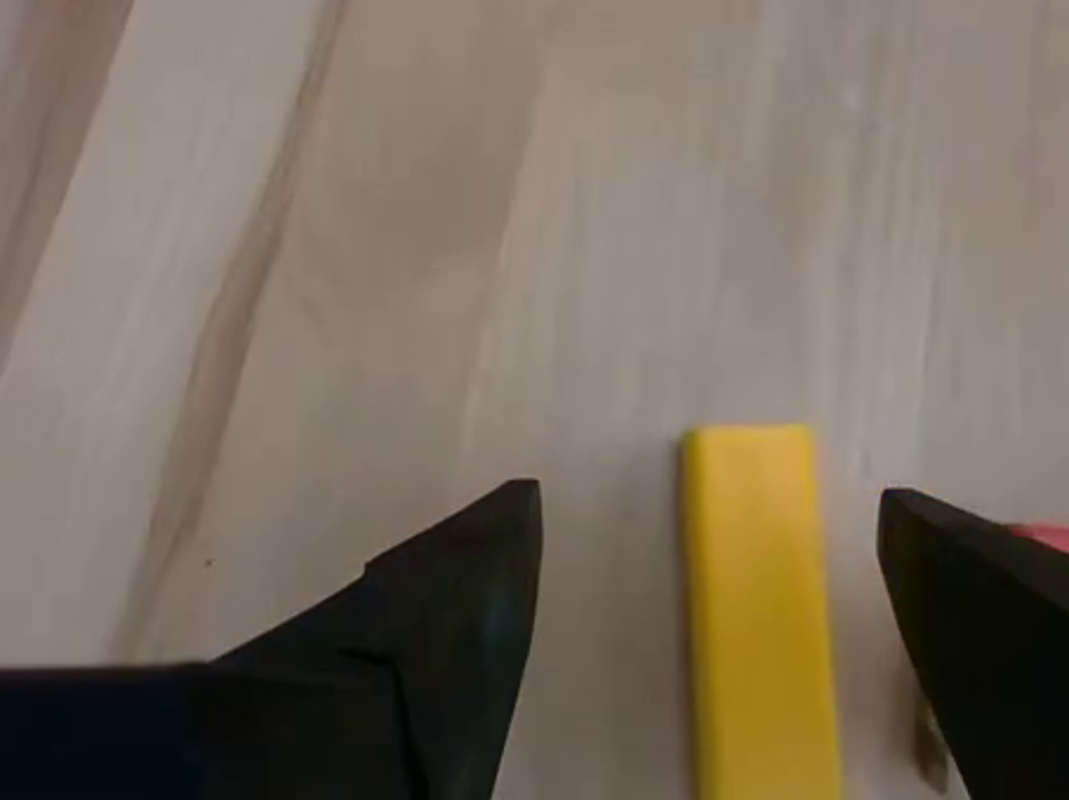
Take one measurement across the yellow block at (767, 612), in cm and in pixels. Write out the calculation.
Actual span ≈ 2.5 cm
Endpoints: (685, 617), (826, 610)
Span in the image = √((826 - 685)² + (617 - 610)²) = 141 px
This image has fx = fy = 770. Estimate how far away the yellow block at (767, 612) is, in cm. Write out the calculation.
Depth = focal length × actual span / span in the image = 770 × 2.5 / 141 = 13.7 cm
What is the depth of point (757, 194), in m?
0.167
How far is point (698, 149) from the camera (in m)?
0.169
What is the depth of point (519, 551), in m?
0.089
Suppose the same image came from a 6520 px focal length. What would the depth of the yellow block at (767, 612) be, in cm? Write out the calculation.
Depth = focal length × actual span / span in the image = 6520 × 2.5 / 141 = 115.6 cm
